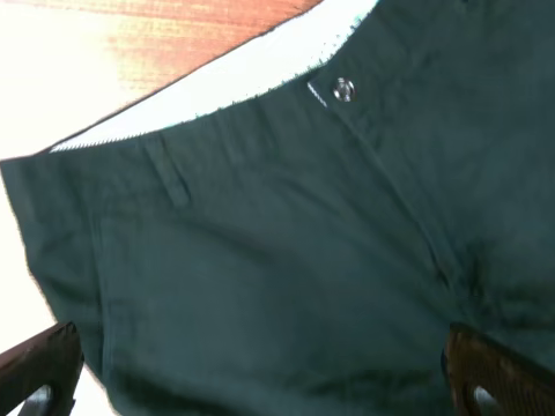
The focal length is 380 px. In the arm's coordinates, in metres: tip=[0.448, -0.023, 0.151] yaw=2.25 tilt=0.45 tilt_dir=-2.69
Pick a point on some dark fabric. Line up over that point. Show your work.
Dark fabric: pixel (268, 243)
Where the gripper would land: (238, 255)
Error right in the image ≈ 0.020 m
Error up in the image ≈ 0.008 m
Image right, in the arm's axes = (cos(yaw), sin(yaw)) = (cos(2.25), sin(2.25)) = (-0.628, 0.778)
Image up, in the arm's axes = (-sin(yaw), cos(yaw)) = (-0.778, -0.628)
Move = error right * image right + error up * image up = 0.020 * (-0.628, 0.778) + 0.008 * (-0.778, -0.628) = (-0.019, 0.011) m
New position = tip + move = (0.448, -0.023) + (-0.019, 0.011) = (0.429, -0.012) m
Distance to move = sqrt((-0.019)^2 + 0.011^2) = 0.022 m
Lined up before moving (within 0.02 m)? 0.022 >= 0.02, so no
